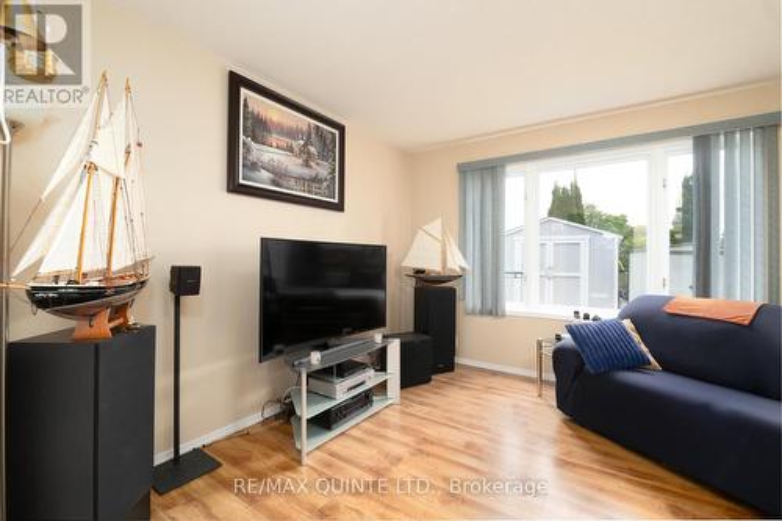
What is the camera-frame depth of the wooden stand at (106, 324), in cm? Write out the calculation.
Opposite edges: (73, 338), (129, 312)
Actual span across the line of sight: about 23.5 cm
Apparent span = sqrt((129 - 73)^2 + (338 - 312)^2) = 62 px
Focal length: about 340 px
Depth = focal length * actual span / apparent span = 340 * 23.5 / 62 = 128.9 cm
